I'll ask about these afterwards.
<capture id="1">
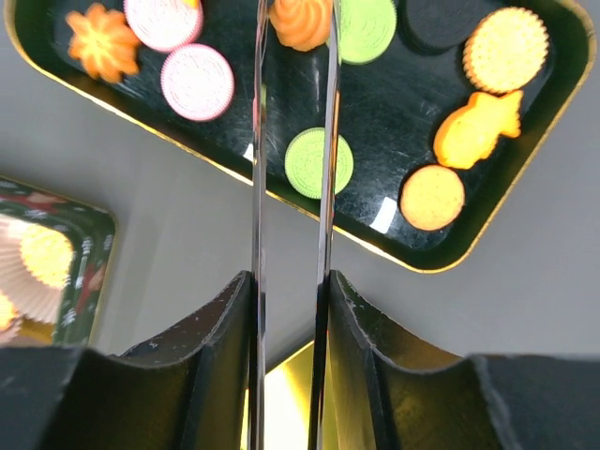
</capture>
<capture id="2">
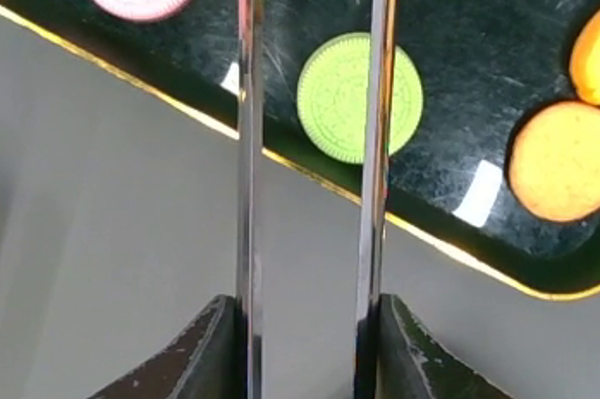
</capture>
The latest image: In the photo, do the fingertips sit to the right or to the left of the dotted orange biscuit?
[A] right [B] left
B
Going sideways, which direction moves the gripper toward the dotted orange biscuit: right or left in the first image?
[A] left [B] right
B
